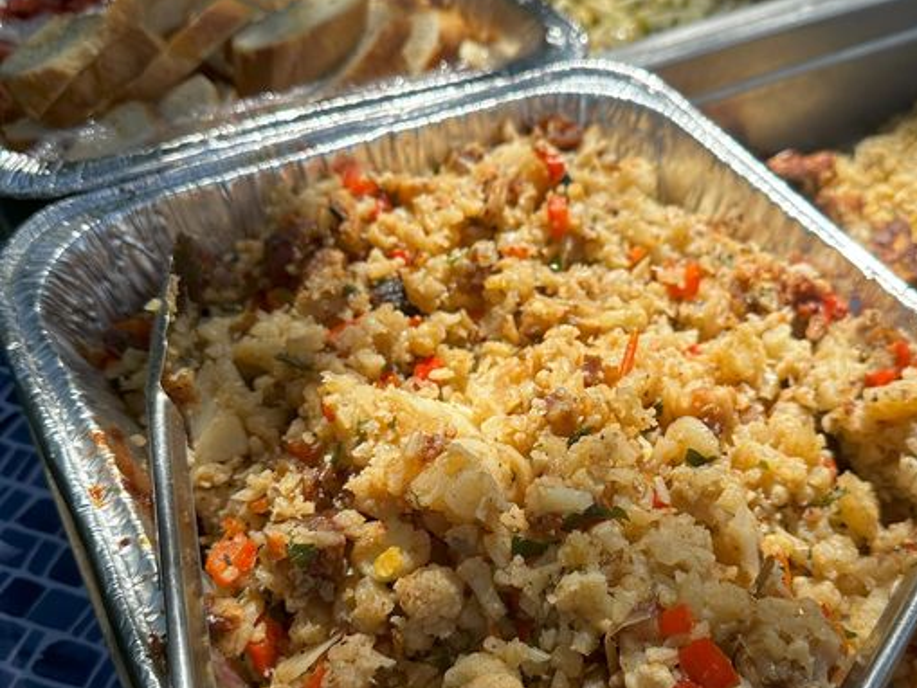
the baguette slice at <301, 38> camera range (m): 0.84
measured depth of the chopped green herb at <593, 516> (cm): 55
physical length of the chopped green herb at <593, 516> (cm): 2
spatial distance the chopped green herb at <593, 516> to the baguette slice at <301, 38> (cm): 39
